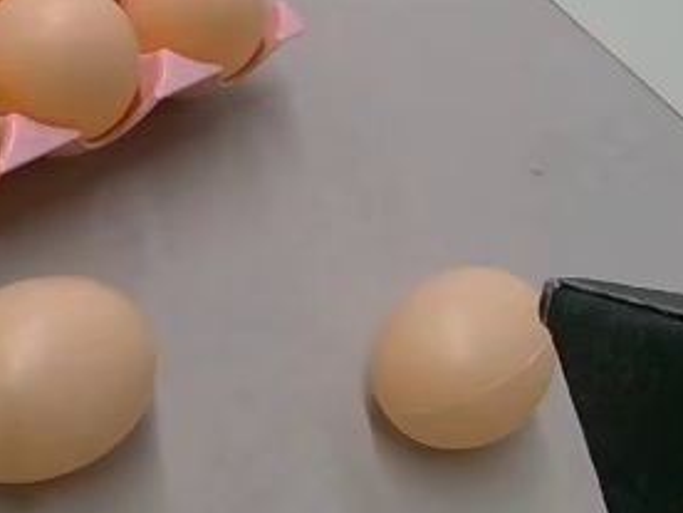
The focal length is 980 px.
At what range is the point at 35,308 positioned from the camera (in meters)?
0.181

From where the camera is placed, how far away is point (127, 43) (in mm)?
221

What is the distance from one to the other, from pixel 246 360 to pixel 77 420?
0.057 meters

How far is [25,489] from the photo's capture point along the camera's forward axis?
0.190m

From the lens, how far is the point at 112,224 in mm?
238

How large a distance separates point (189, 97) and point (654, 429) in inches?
8.02

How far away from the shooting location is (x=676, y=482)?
8.5cm

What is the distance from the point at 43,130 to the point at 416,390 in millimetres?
101

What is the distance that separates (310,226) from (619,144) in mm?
122

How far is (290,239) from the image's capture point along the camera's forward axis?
25.3cm

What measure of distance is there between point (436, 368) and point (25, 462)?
0.089 m

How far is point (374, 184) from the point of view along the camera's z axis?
0.275 m

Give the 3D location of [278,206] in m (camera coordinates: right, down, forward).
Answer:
(-0.017, -0.013, 0.258)

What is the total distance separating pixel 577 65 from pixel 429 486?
0.592ft

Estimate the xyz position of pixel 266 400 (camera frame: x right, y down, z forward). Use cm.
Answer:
(-1.7, 3.2, 22.3)

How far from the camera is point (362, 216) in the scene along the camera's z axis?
0.872 feet

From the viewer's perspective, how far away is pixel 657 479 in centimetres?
8.9

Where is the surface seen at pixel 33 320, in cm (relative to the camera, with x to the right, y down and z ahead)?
(-5.8, 1.2, 17.9)
